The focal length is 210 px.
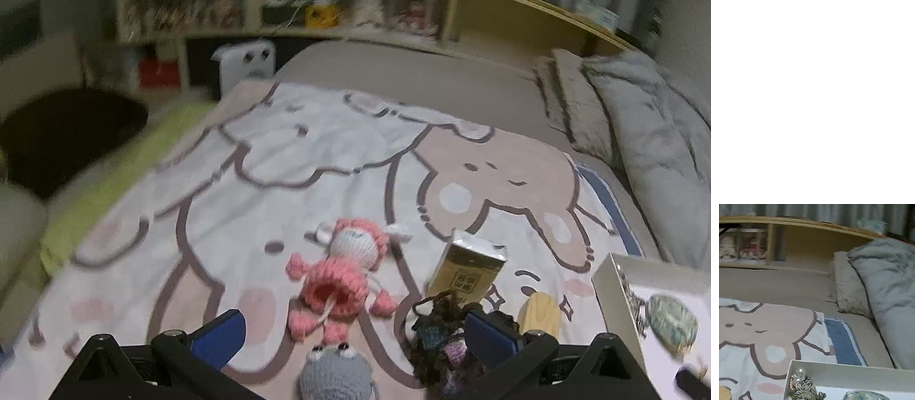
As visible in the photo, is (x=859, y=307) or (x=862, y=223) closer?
(x=859, y=307)

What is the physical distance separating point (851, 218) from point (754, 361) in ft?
4.302

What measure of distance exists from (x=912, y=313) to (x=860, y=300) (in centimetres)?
26.5

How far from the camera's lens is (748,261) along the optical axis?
4.019 ft

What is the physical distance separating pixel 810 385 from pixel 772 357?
0.430ft

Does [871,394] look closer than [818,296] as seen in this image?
Yes

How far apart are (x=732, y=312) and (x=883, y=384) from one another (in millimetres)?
462

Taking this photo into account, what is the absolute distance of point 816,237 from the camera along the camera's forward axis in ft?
4.586

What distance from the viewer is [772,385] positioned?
13.74 inches

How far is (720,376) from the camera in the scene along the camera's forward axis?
1.130 ft

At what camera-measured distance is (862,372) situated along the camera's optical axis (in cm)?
37.0

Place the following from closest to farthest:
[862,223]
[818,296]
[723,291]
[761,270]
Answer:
1. [723,291]
2. [818,296]
3. [761,270]
4. [862,223]

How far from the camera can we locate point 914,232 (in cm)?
133.3

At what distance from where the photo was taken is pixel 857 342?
60.7cm

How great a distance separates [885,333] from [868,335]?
6.9 centimetres

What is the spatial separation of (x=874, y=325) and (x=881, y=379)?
0.411 meters

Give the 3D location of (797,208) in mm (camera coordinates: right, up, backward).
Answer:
(-106, 665, -1396)

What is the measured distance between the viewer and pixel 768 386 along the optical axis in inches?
13.59

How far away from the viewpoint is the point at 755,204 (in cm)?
135.8

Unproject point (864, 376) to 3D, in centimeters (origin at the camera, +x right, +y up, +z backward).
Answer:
(9.1, -13.2, -37.1)

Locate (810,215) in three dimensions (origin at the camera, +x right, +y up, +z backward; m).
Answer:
(-0.020, 0.614, -1.416)

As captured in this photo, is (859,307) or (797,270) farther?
(797,270)

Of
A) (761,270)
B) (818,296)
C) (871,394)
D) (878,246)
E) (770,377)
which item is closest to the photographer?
(871,394)
